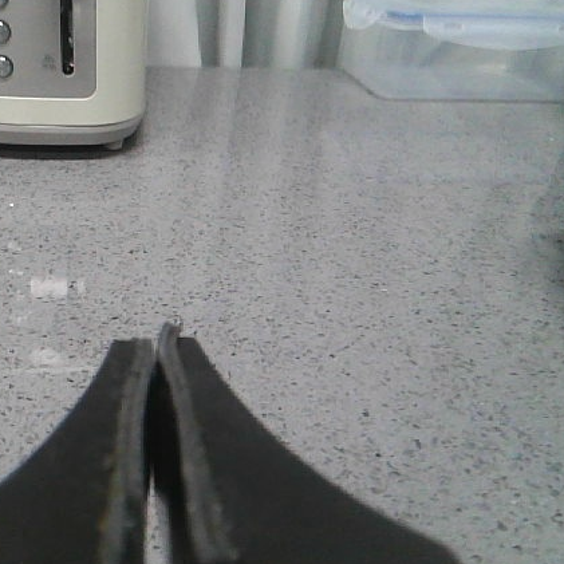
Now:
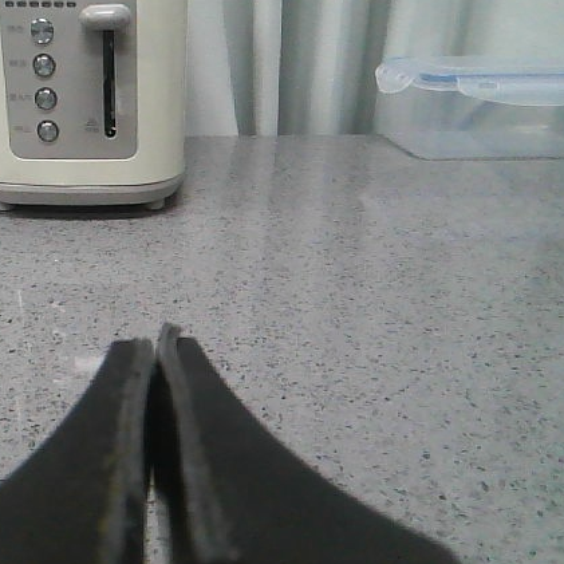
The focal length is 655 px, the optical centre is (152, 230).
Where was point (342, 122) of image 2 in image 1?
[307, 54]
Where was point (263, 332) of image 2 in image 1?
[216, 286]
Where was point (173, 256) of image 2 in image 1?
[130, 202]
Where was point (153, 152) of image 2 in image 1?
[112, 91]
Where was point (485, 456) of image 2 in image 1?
[421, 413]
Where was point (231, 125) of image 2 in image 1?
[194, 55]
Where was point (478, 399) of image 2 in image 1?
[418, 356]
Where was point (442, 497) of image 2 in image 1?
[378, 455]
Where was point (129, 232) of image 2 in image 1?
[86, 174]
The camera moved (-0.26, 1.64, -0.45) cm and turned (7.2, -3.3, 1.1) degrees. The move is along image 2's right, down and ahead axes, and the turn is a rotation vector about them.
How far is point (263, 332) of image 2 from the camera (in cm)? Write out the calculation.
Same point in image 1: (216, 286)
Lens distortion: small
Corrected for the turn = (216, 286) rotated by (-7.2, 3.3, -1.1) degrees = (258, 369)
Parallax in y = 369 - 332 = 37 px
Pixels from centre = 369 - 230 = 139 px
Depth = (focal length * move down - pixels from centre * move ahead) / parallax = (655 * 1.64 - 139 * (-0.45)) / 37 = (1074.2 - (-62.55)) / 37 = 1136.75 / 37 = 30.7 cm
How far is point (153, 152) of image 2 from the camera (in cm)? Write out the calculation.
Same point in image 1: (112, 91)
Lens distortion: small
Corrected for the turn = (112, 91) rotated by (-7.2, 3.3, -1.1) degrees = (148, 176)
Parallax in y = 176 - 152 = 24 px
Pixels from centre = 176 - 230 = -54 px
Depth = (focal length * move down - pixels from centre * move ahead) / parallax = (655 * 1.64 - (-54) * (-0.45)) / 24 = (1074.2 - 24.3) / 24 = 1049.9 / 24 = 43.7 cm
